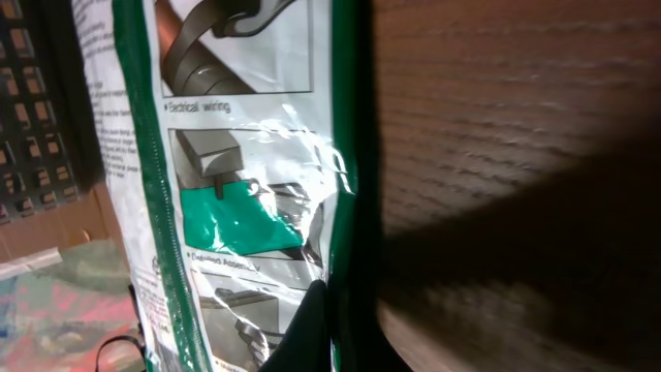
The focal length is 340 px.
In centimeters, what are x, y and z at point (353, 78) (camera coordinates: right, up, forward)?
(0.6, 2.5, 7.8)

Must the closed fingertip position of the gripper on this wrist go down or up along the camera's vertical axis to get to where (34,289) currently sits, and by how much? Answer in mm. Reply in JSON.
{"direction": "down", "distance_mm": 219}

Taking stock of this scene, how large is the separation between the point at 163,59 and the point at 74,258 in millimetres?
969

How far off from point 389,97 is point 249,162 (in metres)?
0.041

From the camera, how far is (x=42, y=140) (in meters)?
0.374

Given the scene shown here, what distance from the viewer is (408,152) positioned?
7.5 cm

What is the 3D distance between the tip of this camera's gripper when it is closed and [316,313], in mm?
24

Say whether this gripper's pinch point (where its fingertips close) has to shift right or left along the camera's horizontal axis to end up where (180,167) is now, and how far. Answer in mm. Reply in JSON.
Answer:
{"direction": "left", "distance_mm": 46}

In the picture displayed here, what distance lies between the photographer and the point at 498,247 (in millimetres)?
65

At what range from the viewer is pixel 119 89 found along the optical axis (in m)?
0.113

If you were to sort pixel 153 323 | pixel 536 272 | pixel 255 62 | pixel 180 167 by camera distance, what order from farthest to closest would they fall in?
pixel 153 323, pixel 180 167, pixel 255 62, pixel 536 272

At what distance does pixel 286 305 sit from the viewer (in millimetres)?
100

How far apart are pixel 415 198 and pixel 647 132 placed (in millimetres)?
41

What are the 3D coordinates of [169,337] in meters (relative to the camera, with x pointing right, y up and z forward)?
(-0.068, -0.066, 0.143)

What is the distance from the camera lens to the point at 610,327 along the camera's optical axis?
0.176 ft

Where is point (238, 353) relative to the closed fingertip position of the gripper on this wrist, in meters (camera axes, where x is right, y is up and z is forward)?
(-0.032, -0.026, 0.024)

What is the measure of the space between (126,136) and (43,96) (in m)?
0.352

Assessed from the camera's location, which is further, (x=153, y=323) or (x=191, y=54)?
(x=153, y=323)

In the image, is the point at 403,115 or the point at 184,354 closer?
the point at 403,115

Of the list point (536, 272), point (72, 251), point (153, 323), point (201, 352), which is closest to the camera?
point (536, 272)

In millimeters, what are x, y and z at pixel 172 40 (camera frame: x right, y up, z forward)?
(-43, 40, 92)

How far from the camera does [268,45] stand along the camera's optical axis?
7.9 cm

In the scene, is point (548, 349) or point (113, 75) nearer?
point (548, 349)

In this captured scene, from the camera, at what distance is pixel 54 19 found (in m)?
0.354

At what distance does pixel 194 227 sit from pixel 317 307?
55 millimetres

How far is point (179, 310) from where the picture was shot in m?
0.130

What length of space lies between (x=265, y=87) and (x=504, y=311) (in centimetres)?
7.3
